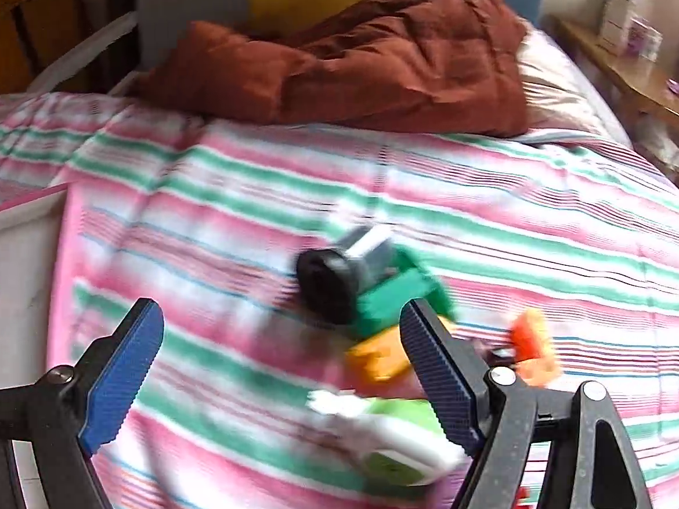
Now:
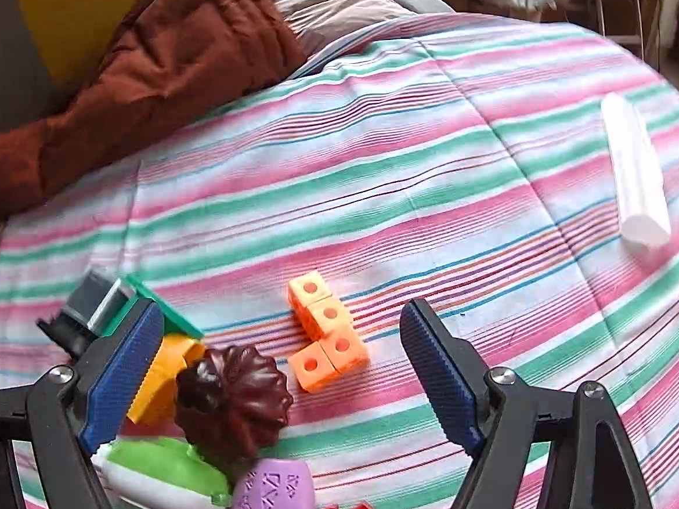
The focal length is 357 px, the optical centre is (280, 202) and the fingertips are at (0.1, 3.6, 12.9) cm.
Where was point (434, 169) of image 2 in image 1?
[606, 272]
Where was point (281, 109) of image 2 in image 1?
[513, 165]
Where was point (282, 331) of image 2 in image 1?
[498, 343]
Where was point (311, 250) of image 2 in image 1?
[525, 290]
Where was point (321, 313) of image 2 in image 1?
[541, 341]
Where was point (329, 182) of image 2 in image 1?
[542, 245]
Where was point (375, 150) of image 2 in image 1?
[575, 237]
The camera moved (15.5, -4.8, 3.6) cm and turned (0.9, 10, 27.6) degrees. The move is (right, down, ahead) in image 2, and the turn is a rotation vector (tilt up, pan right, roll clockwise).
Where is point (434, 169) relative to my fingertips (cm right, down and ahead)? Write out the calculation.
In image 1: (606, 272)
Lens distortion: too large to triangulate
Depth ≈ 25.1 cm
Right of the camera ≈ 11.7 cm
Down from the camera ≈ -2.5 cm
From the fingertips = (right, down, depth) - fingertips = (11.7, -2.5, 25.1) - (0.1, 3.6, 12.9) = (11.6, -6.1, 12.2) cm
Between the fingers? no
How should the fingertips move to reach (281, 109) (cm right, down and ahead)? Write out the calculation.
In image 1: (513, 165)
Lens distortion: too large to triangulate
Depth ≈ 33.8 cm
Right of the camera ≈ 0.1 cm
Down from the camera ≈ -9.0 cm
From the fingertips = (right, down, depth) - fingertips = (0.1, -9.0, 33.8) - (0.1, 3.6, 12.9) = (0.0, -12.6, 20.9) cm
Between the fingers? no
